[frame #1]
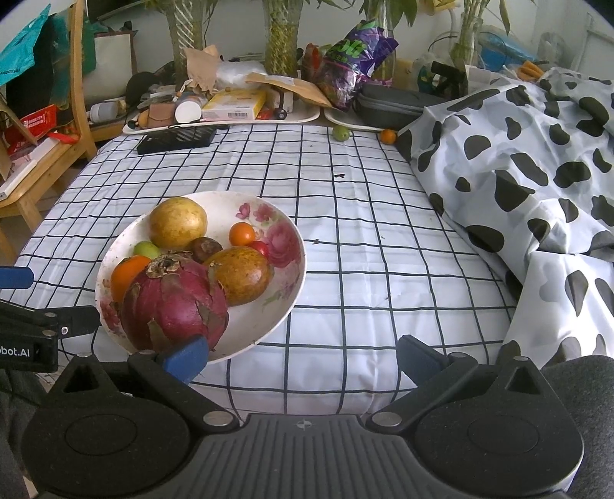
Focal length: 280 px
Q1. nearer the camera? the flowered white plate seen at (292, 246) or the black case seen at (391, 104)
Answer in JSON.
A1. {"value": "flowered white plate"}

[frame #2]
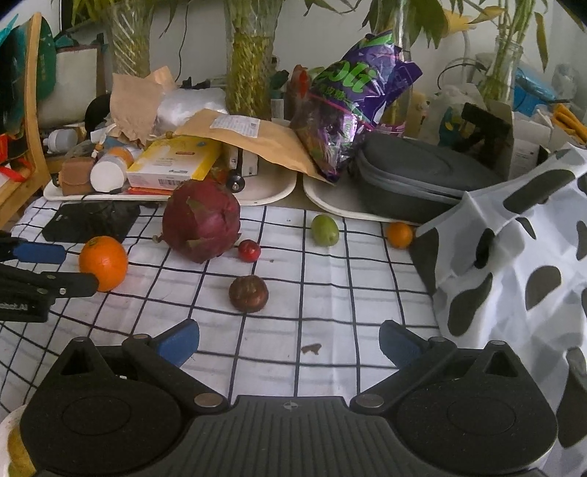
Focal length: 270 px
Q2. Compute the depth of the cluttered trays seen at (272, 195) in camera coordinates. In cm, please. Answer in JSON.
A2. {"value_cm": 32.4}

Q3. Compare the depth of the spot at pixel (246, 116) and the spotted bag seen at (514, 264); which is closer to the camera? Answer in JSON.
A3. {"value": "spotted bag seen at (514, 264)"}

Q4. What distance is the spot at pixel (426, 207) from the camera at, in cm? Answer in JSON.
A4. {"value_cm": 26.7}

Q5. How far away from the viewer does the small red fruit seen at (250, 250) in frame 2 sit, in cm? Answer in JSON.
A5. {"value_cm": 25.6}

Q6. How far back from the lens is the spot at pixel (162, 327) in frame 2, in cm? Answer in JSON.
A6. {"value_cm": 20.7}

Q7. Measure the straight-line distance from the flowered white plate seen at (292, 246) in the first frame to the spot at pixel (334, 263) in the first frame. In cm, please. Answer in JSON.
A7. {"value_cm": 4.6}

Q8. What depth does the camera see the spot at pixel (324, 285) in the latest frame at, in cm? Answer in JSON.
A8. {"value_cm": 24.9}

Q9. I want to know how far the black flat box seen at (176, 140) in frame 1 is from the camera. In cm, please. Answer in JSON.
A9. {"value_cm": 43.6}

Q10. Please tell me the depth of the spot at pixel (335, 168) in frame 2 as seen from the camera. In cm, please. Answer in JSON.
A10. {"value_cm": 32.6}

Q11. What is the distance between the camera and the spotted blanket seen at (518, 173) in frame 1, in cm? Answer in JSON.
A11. {"value_cm": 29.6}

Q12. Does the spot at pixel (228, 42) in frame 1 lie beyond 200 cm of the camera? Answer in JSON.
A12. {"value": false}

